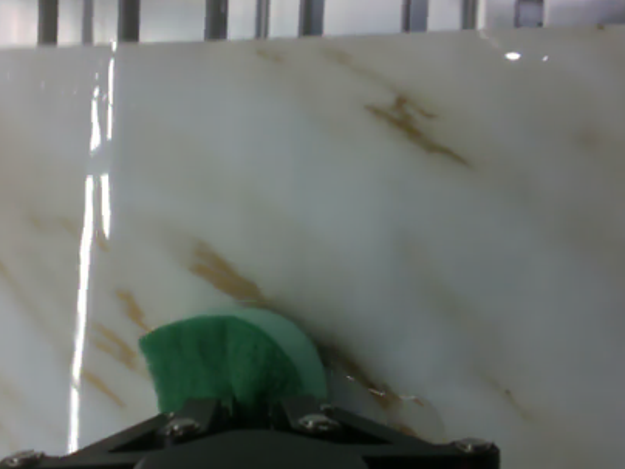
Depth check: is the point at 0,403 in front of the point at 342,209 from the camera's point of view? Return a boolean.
false
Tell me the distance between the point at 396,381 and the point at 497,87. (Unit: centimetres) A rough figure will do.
11cm
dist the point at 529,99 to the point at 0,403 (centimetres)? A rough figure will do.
26cm
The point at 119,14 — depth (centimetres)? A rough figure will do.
29cm
